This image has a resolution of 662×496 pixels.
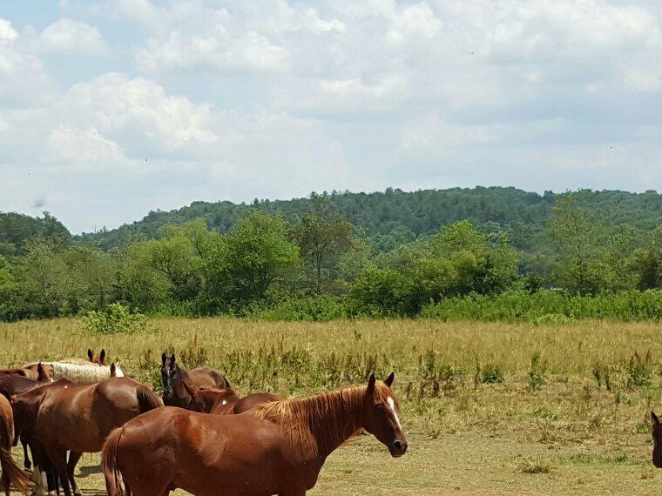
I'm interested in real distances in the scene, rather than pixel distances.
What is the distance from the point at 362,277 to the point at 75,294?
713 inches

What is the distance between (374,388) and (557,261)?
69.5 meters

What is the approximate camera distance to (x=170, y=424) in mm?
9719

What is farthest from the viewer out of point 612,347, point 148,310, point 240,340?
point 148,310

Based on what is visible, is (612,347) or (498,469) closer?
(498,469)

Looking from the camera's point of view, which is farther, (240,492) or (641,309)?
(641,309)

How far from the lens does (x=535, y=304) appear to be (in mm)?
54782

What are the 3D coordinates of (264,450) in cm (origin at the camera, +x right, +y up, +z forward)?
(-55, -168, 992)

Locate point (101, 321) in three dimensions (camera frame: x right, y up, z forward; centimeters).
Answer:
(-906, -290, 4694)

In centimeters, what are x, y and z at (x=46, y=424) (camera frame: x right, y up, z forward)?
(-329, -204, 1364)

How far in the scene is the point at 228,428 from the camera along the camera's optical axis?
997 cm

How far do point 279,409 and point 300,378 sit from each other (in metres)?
18.8

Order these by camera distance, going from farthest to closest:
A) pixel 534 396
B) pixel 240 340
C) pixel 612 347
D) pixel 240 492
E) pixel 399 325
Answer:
pixel 399 325, pixel 240 340, pixel 612 347, pixel 534 396, pixel 240 492

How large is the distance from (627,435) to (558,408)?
3.02 m

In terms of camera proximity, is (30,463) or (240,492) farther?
(30,463)

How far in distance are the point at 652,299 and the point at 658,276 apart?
13380 mm

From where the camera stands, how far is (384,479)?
57.0 feet

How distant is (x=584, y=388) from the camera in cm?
2651

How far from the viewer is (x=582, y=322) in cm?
4683

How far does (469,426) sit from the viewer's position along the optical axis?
2298cm

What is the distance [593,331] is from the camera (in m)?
40.4

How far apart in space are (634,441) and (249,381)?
34.0 ft

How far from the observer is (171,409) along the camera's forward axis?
9.92 meters
